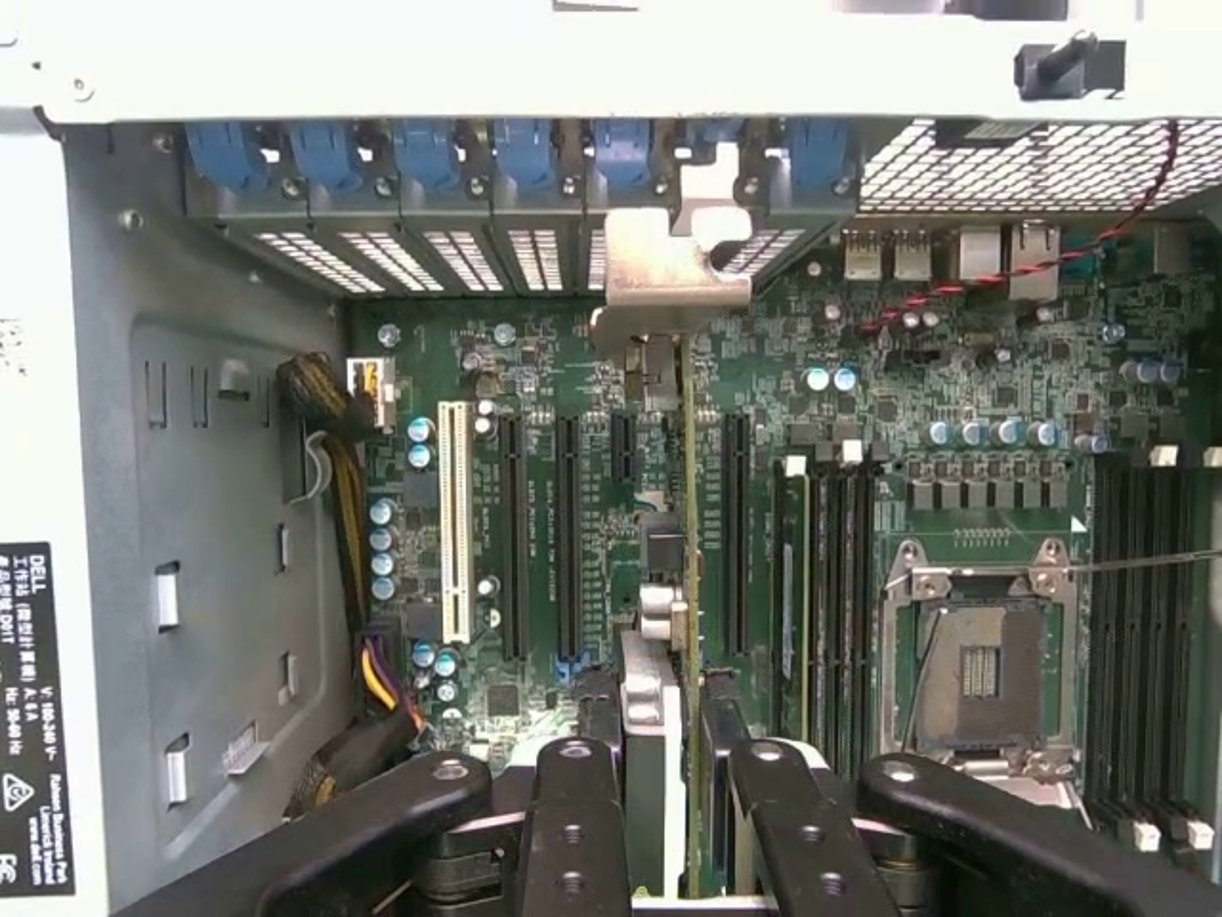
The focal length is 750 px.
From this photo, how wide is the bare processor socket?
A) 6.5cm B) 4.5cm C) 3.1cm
B)
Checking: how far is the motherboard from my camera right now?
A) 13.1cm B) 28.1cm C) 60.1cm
B)
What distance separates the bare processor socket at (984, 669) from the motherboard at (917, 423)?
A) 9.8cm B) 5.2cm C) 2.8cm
A)
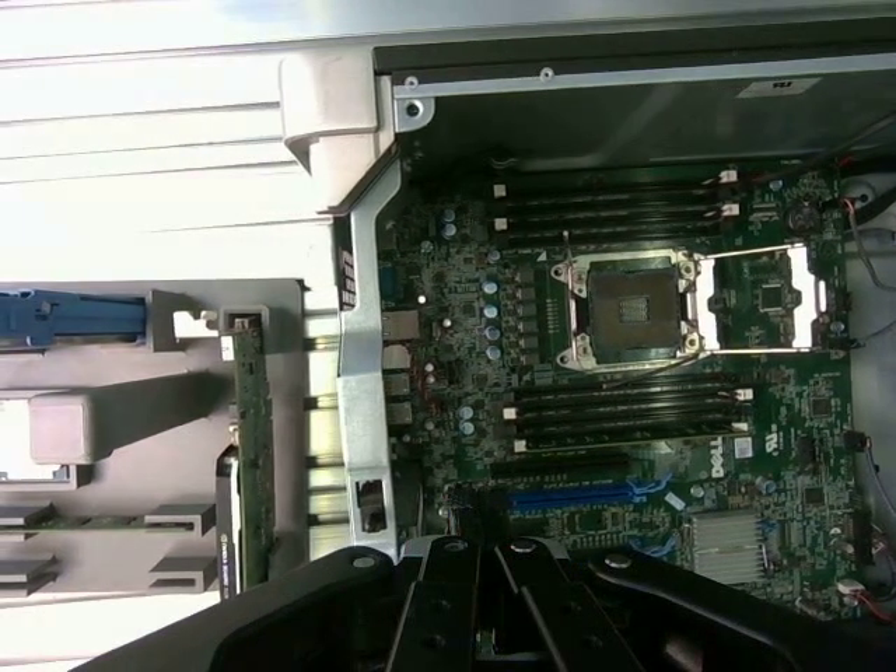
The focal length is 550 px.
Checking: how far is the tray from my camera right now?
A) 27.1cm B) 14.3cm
A)
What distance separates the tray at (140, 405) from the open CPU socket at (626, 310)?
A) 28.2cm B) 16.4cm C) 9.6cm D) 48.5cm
A)
